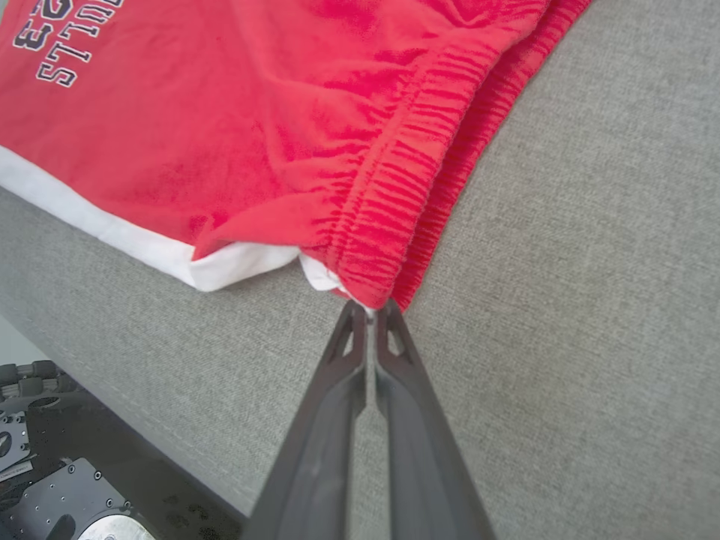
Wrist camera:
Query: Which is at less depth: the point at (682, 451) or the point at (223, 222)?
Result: the point at (682, 451)
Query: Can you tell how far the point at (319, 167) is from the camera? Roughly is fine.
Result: approximately 110 mm
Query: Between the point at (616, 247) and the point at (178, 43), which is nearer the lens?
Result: the point at (616, 247)
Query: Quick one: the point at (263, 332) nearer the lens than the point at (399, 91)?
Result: no
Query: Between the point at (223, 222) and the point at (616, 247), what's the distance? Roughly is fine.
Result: approximately 128 mm
